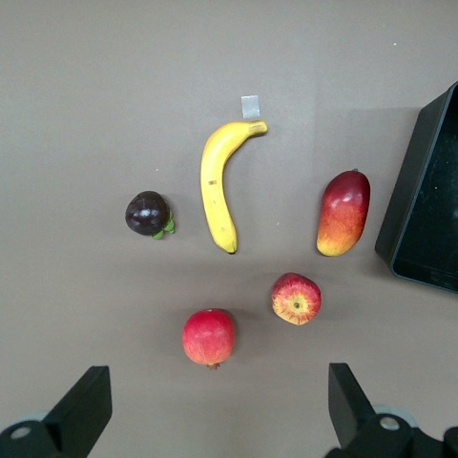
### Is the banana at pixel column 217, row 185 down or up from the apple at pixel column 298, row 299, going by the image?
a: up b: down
a

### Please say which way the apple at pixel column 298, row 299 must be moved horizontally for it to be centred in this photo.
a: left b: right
a

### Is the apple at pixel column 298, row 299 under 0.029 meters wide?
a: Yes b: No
b

